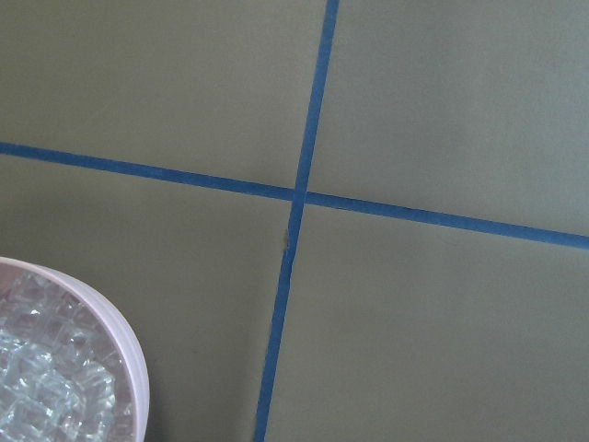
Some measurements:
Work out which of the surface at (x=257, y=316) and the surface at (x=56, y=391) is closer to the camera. The surface at (x=56, y=391).
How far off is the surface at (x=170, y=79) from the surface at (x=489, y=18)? About 10.7 inches.
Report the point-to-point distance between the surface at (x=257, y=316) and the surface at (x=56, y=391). About 5.8 inches.
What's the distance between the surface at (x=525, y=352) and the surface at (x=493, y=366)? About 1.1 inches.
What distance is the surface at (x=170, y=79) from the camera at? About 14.1 inches.
